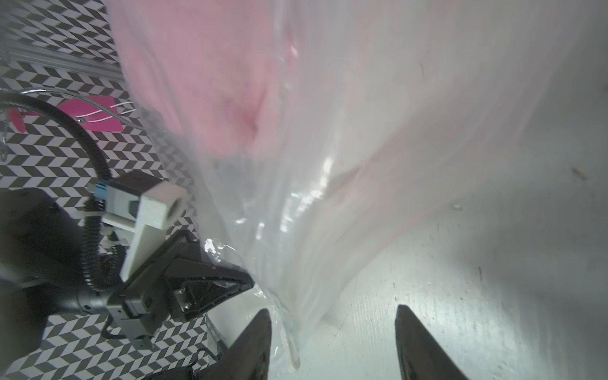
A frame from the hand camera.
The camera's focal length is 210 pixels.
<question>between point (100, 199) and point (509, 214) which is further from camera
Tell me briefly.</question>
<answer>That would be point (100, 199).</answer>
